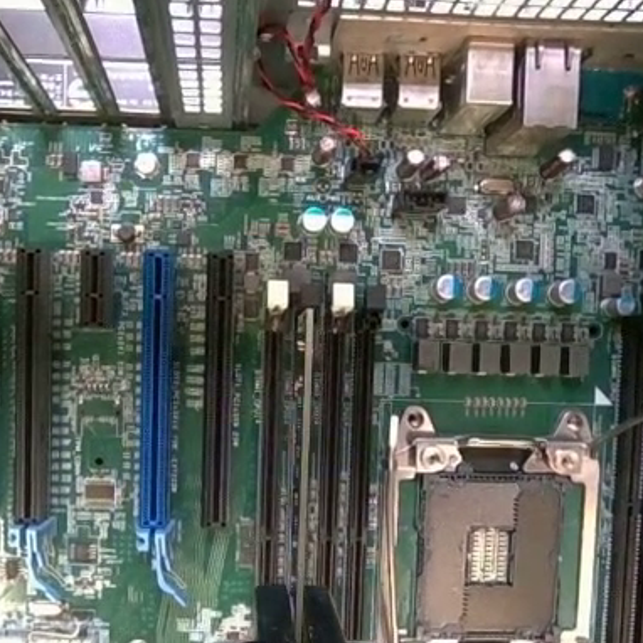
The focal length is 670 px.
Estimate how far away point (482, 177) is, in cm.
22.5
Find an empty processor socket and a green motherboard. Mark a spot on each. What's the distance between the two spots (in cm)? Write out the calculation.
Empty processor socket: at (490, 551), depth ~ 23.0 cm
Green motherboard: at (93, 179), depth ~ 21.9 cm
Difference in the image plane ~ 18.5 cm
Depth difference = 23.0 - 21.9 = 1.1 cm
Straight-line distance = sqrt(difference in the image plane**2 + depth difference**2) = sqrt(18.5**2 + 1.1**2) = 18.5 cm
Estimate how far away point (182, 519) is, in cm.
22.8
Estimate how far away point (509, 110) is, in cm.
20.3
